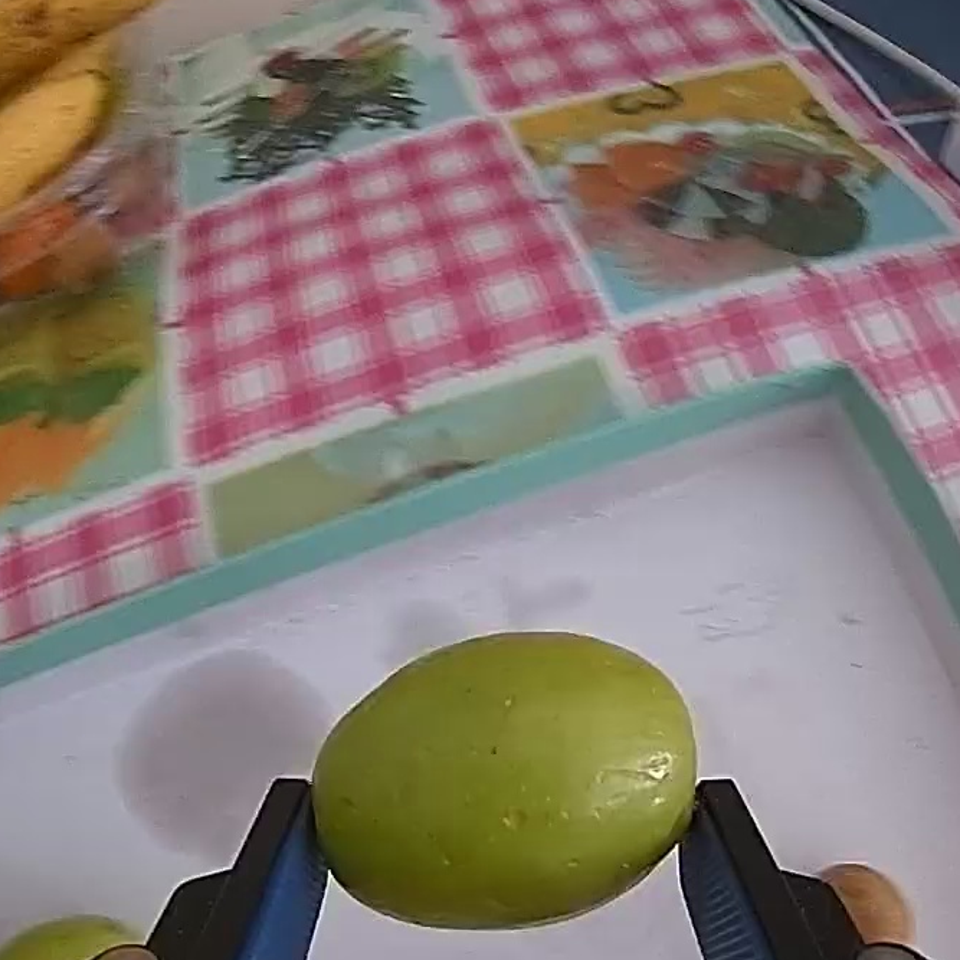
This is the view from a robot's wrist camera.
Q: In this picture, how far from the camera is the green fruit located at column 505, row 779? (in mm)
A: Estimated at 103 millimetres.
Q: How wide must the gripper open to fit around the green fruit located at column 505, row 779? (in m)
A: 0.05 metres wide.
